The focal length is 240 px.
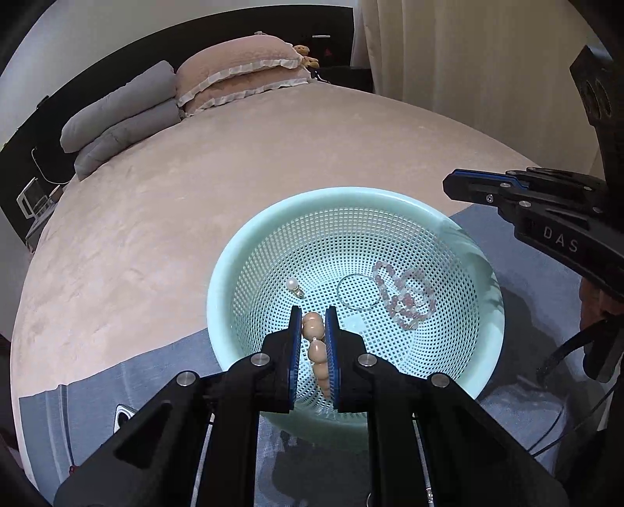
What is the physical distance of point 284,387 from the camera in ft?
0.216

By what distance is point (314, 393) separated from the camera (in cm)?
16.2

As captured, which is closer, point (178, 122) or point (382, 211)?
point (382, 211)

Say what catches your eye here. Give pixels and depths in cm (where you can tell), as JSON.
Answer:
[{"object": "thin ring", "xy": [358, 291]}, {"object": "bed", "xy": [156, 195], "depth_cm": 40.5}, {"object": "peach bead bracelet", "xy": [315, 343]}, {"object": "pearl earring", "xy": [293, 287], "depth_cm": 23.6}, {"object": "mint basket", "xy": [234, 265], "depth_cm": 17.2}, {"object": "pink crystal bracelet", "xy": [406, 296]}]

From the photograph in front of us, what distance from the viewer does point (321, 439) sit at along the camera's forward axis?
9.0 centimetres

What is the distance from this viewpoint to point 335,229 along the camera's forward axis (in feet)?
0.778

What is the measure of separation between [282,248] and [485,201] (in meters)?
0.171

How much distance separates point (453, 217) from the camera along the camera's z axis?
0.941 feet

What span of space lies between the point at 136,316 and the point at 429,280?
12.81 inches

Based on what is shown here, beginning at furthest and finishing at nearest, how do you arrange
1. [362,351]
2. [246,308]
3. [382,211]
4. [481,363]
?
[382,211]
[246,308]
[481,363]
[362,351]

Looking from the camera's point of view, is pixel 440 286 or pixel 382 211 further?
pixel 382 211

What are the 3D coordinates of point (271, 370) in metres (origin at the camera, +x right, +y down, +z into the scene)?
(-0.013, 0.039, 0.073)

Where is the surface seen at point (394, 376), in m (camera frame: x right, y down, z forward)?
(0.027, 0.039, 0.067)

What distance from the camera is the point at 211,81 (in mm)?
852

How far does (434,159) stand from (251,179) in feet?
1.127

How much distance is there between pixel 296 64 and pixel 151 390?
1.333m

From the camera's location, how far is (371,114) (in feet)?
1.950

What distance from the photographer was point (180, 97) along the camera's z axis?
32.73 inches
